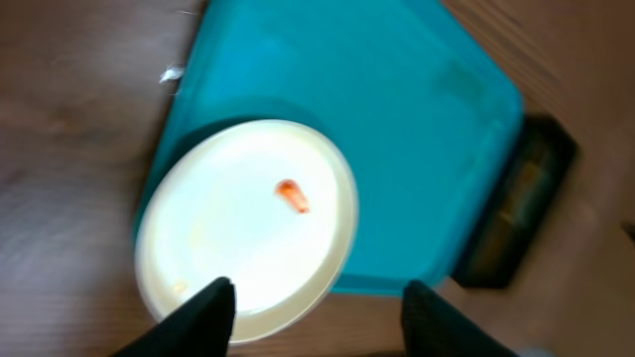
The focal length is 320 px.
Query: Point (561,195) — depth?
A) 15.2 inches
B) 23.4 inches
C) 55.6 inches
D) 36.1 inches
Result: B
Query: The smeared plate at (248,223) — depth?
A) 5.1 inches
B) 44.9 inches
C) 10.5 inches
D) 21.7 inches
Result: C
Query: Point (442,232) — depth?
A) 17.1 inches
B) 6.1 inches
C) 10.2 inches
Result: A
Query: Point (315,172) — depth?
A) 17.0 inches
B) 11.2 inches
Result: B
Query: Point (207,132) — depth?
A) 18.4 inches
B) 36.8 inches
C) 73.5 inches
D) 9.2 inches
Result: D
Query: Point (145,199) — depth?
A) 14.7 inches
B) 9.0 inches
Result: B
